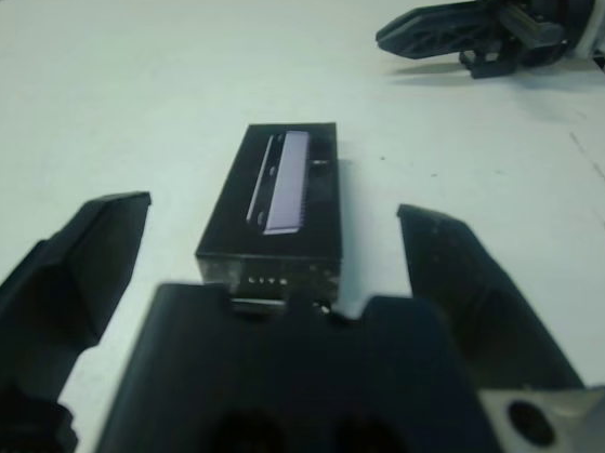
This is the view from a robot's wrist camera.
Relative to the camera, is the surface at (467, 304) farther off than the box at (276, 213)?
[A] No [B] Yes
[A] No
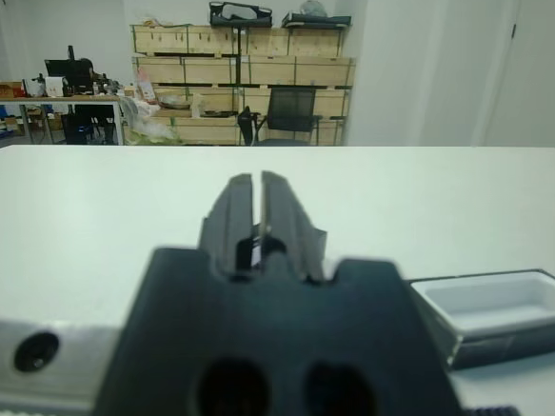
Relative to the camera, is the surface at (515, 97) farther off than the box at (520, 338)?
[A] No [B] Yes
[B] Yes
